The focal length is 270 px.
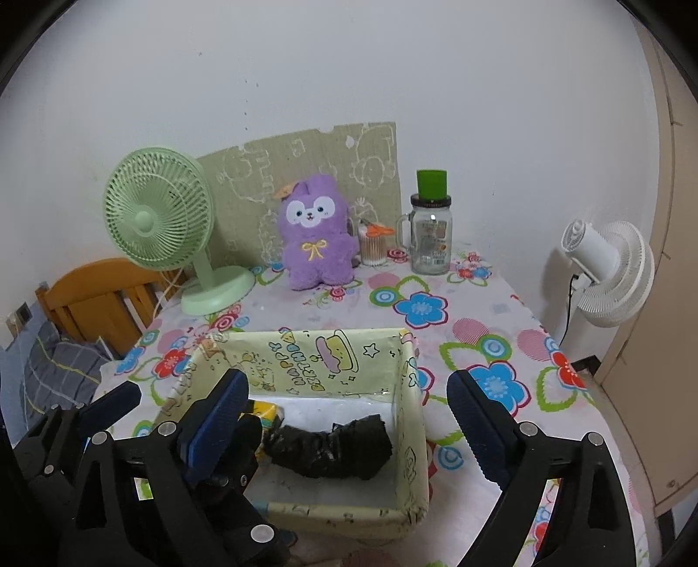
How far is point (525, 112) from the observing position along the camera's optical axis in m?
0.402

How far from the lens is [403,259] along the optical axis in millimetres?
539

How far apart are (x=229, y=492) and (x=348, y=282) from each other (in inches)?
16.76

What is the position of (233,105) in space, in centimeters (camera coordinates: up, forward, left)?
(39.4, 40.8, 23.2)

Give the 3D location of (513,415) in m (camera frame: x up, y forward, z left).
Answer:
(-0.121, 0.219, -0.172)

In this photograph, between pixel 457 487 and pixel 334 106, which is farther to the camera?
pixel 334 106

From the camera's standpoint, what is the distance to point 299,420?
9.82 inches

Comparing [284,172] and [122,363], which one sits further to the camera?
[284,172]

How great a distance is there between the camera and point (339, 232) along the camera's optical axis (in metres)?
0.464

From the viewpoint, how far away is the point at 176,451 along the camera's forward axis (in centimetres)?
6.1

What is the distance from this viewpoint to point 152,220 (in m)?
0.309

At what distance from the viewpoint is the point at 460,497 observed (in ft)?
0.543

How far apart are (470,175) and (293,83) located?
41.9 cm

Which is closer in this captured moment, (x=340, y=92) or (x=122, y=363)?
(x=122, y=363)

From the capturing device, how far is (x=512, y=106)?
39.9 cm

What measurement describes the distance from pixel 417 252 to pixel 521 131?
1.354 feet

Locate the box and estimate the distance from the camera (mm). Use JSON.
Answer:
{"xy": [405, 379], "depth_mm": 179}

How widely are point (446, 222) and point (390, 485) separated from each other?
0.387 meters
